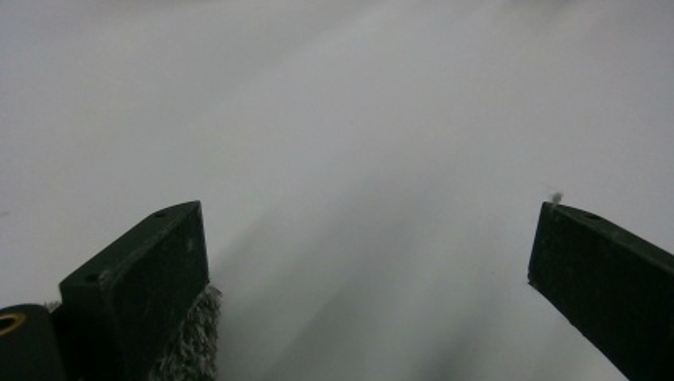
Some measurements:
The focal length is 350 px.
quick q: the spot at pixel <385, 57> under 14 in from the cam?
yes
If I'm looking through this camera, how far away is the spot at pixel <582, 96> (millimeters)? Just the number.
190
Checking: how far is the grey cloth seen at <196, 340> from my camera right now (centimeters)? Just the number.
10.0
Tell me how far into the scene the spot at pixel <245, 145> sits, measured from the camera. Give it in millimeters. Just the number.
179
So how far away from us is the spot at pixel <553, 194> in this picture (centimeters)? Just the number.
15.6
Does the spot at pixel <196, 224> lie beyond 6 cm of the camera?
yes
